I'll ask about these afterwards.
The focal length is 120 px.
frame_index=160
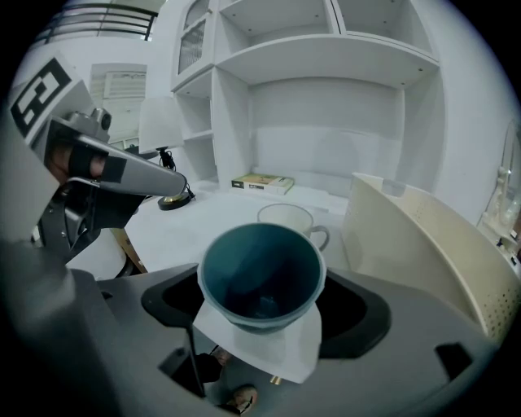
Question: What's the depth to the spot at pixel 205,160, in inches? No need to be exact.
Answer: Roughly 26 in.

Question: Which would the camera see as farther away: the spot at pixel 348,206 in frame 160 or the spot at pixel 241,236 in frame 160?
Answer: The spot at pixel 348,206 in frame 160 is further away.

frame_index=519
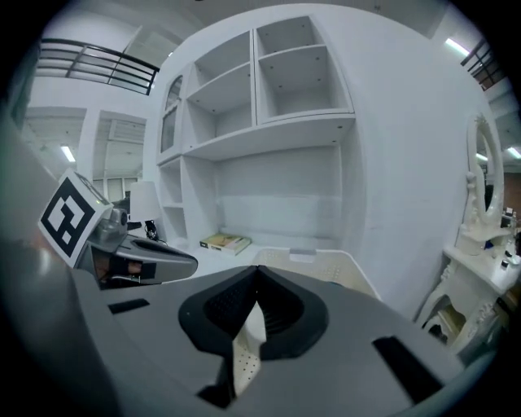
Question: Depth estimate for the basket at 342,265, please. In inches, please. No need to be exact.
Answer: Around 11 in.

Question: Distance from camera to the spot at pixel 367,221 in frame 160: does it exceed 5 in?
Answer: Yes.

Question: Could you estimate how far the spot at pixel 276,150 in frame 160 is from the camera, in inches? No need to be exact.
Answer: 22 in or so.

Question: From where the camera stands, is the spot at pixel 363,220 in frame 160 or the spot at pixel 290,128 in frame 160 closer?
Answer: It's the spot at pixel 363,220 in frame 160.

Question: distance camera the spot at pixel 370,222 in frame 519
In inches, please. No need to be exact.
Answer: The spot at pixel 370,222 in frame 519 sits about 10 in away.

